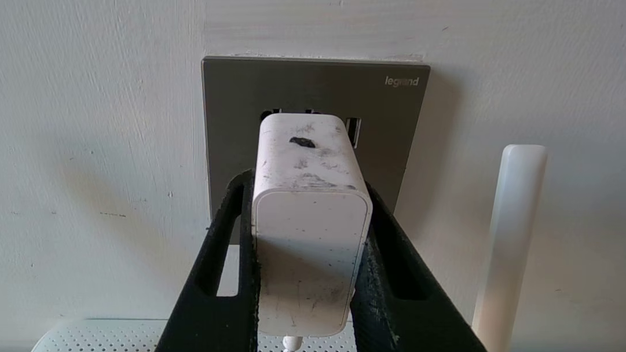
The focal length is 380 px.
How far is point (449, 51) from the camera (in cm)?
15.1
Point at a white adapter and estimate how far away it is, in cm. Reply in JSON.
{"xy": [311, 205], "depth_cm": 9.3}
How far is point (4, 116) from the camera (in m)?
0.163
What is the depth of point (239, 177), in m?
0.127
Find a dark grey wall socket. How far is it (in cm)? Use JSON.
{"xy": [366, 92], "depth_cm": 15.0}
